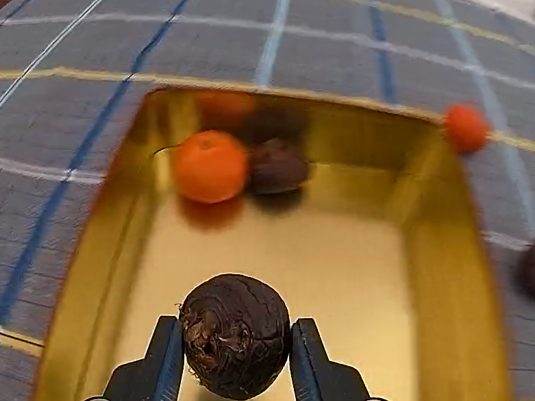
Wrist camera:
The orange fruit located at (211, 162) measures 4.1 cm across.
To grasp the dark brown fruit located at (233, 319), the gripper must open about 2.9 cm.
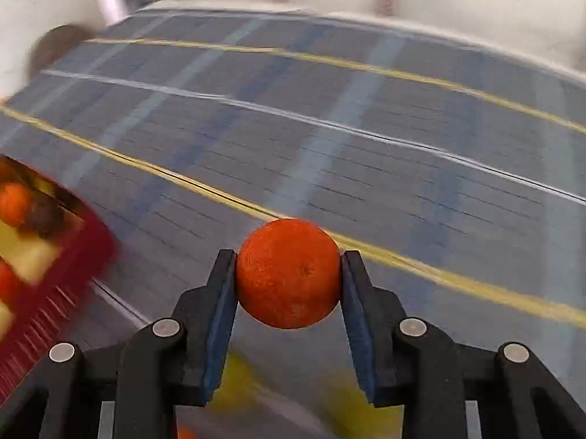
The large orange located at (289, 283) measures 3.3 cm across.
